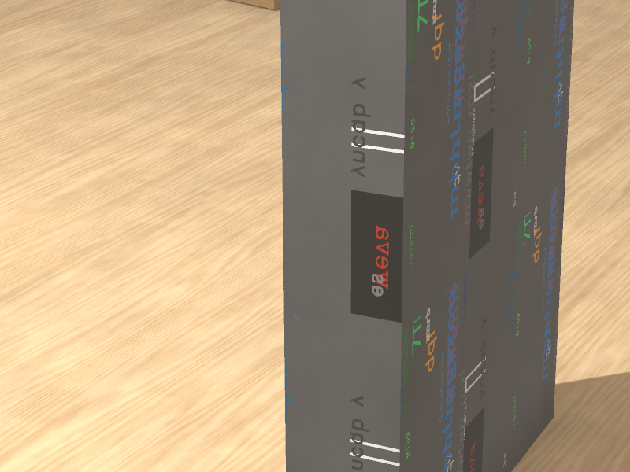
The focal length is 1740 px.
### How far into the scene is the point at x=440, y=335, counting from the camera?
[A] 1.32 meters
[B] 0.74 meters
[B]

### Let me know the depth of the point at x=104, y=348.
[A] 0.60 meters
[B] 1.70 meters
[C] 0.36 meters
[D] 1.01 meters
[D]

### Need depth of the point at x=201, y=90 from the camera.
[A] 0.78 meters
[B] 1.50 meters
[B]

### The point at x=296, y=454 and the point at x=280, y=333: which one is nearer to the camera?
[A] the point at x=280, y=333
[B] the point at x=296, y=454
[B]

